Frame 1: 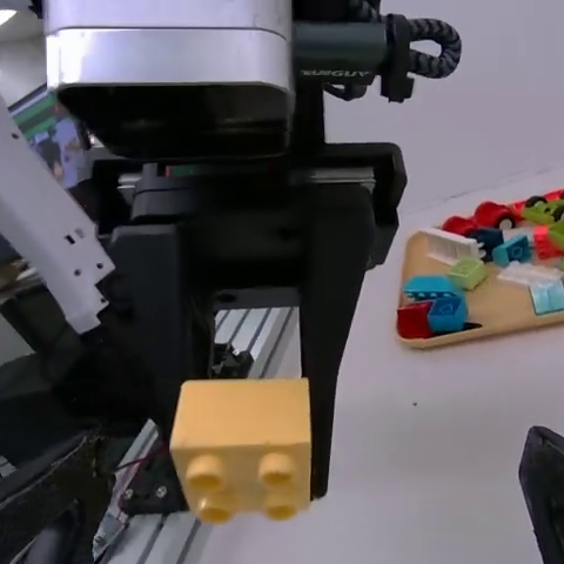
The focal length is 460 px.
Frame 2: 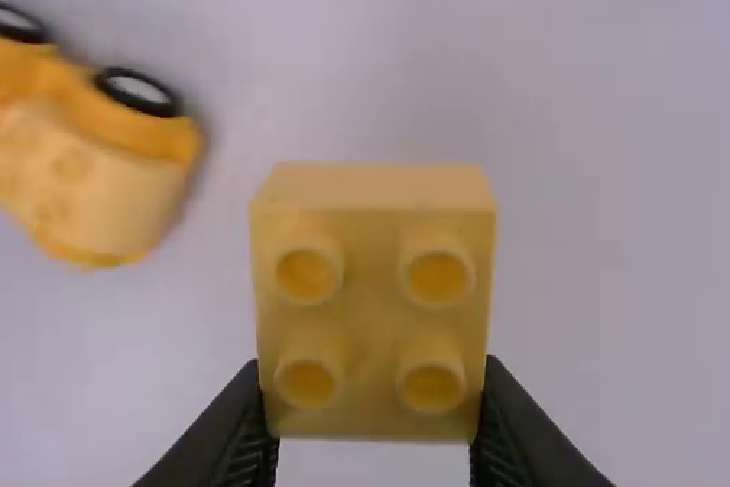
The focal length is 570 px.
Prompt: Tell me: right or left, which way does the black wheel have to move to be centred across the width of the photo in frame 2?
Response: right

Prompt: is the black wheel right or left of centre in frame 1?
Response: right

